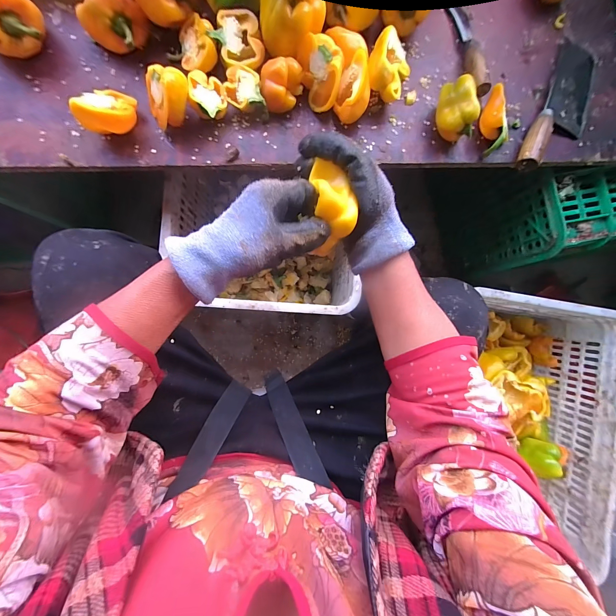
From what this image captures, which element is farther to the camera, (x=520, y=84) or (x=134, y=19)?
(x=520, y=84)

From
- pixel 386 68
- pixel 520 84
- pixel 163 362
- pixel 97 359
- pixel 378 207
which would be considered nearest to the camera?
pixel 97 359

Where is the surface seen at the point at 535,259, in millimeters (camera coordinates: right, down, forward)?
(431, -91, 533)

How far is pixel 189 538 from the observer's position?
0.19 meters

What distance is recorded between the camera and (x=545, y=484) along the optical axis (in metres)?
0.68

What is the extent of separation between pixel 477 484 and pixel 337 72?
0.49 metres

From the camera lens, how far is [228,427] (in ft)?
1.16

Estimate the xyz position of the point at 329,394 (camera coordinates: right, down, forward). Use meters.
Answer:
(0.029, 0.116, 0.378)

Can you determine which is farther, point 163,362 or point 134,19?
point 134,19

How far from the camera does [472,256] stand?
0.70 m

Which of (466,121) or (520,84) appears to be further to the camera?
(520,84)

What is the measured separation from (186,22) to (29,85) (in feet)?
0.80

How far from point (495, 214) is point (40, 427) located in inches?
30.78

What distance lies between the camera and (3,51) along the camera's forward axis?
0.38 metres

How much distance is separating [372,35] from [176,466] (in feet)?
2.18

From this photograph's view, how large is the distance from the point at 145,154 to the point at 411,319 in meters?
0.43

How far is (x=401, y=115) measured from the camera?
439 millimetres

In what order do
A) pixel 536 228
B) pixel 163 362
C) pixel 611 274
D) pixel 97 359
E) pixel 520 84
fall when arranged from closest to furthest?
pixel 97 359
pixel 163 362
pixel 520 84
pixel 536 228
pixel 611 274

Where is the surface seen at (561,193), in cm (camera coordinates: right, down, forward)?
(43.2, -19.5, 48.0)

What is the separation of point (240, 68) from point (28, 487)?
0.50 meters

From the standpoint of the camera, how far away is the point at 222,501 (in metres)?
0.23

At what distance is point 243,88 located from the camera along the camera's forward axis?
0.40 meters

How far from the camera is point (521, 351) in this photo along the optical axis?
67.2cm
